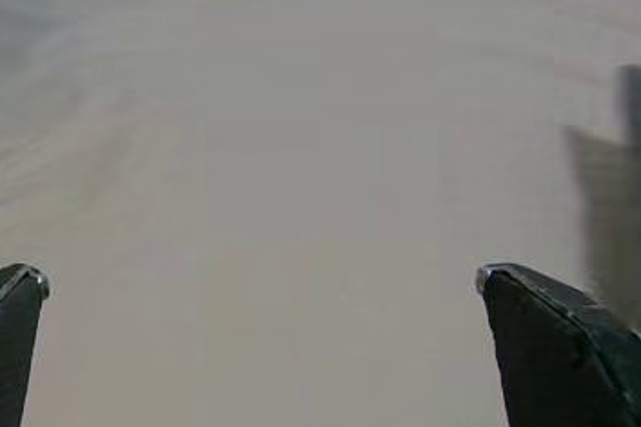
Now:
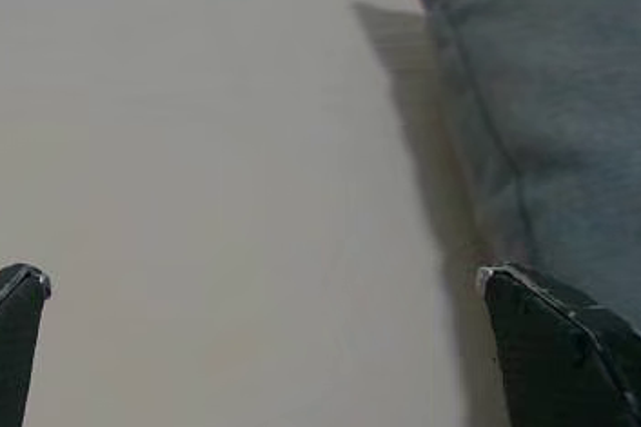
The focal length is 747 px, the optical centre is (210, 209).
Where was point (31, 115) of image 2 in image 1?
[262, 165]
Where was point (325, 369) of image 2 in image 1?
[468, 426]
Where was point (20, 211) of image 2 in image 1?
[248, 247]
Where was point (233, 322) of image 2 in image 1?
[402, 373]
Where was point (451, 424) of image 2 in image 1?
out of view
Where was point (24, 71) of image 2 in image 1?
[258, 124]
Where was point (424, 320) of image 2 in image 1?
hidden
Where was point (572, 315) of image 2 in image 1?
on the gripper
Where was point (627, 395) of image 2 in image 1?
on the gripper
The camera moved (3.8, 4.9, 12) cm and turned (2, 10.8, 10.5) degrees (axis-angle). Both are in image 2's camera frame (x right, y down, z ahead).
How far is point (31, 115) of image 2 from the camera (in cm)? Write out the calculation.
In image 1: (262, 165)
Lens distortion: small
With the camera's turn undone = (262, 165) rotated by (-2, -10.8, -10.5) degrees = (115, 195)
Disparity in x = 115 - 31 = 84 px
Pixels from centre = 115 - 210 = -95 px
Depth = (focal length * move right - pixels from centre * move ahead) / disparity = (747 * 3.8 - (-95) * 12) / 84 = (2838.6 - (-1140)) / 84 = 3978.6 / 84 = 47.4 cm
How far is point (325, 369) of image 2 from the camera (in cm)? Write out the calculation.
In image 1: (468, 426)
Lens distortion: small
With the camera's turn undone = (468, 426) rotated by (-2, -10.8, -10.5) degrees = (356, 407)
Disparity in y = 407 - 369 = 38 px
Pixels from centre = 407 - 209 = 198 px
Depth = (focal length * move down - pixels from centre * move ahead) / disparity = (747 * 4.9 - 198 * 12) / 38 = (3660.3 - 2376) / 38 = 1284.3 / 38 = 33.8 cm
